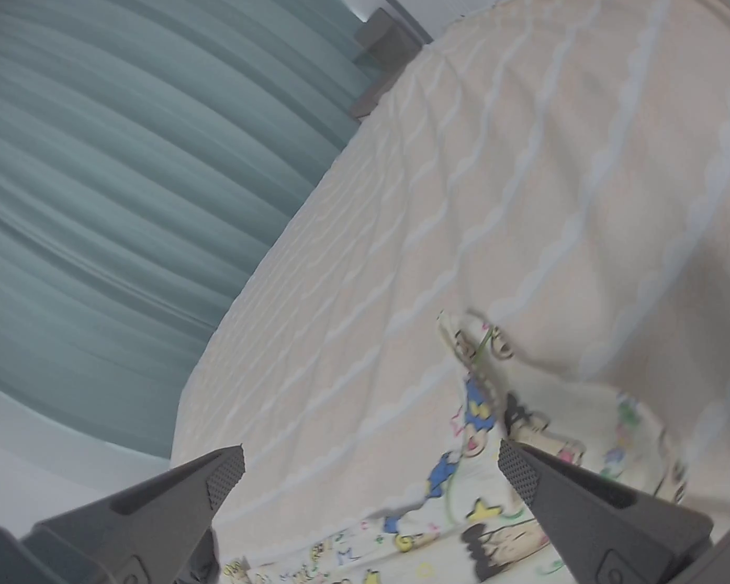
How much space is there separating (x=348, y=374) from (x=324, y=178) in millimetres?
769

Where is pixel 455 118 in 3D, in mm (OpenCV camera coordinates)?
(114, -222, 305)

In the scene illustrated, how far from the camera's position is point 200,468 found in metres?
0.06

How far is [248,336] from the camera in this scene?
70.9cm

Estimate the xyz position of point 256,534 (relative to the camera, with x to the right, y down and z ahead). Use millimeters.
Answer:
(-160, 347, 285)

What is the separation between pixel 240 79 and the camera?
0.94m

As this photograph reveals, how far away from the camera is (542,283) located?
0.18m

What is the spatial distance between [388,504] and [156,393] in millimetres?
2042

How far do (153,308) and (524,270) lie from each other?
66.13 inches

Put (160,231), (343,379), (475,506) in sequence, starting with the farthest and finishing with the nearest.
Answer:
(160,231)
(343,379)
(475,506)

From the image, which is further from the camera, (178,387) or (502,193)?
(178,387)

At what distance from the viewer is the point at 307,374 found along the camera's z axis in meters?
0.38

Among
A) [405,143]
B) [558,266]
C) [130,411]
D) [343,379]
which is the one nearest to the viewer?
[558,266]

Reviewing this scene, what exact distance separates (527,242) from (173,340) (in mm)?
1772

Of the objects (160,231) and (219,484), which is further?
(160,231)

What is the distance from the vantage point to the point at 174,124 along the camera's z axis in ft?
3.04

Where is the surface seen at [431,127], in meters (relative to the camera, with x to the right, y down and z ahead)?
(0.095, -0.235, 0.352)

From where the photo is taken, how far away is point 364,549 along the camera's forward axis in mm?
167

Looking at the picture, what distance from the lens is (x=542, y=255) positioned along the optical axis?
18.6 centimetres

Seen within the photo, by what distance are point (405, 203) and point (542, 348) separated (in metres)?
0.28

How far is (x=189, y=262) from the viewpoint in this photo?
48.92 inches

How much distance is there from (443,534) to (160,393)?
6.891ft
